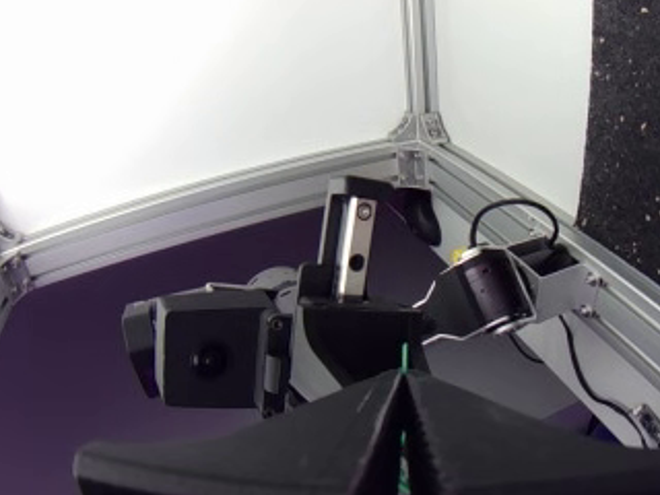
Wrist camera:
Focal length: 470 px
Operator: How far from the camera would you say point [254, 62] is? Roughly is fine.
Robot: Close to 66 cm.
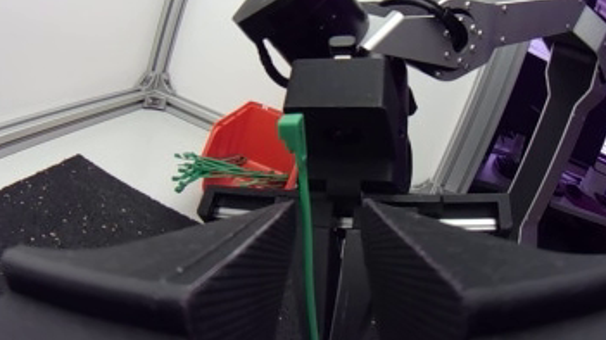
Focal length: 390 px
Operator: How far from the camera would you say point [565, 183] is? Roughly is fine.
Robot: Close to 157 cm.
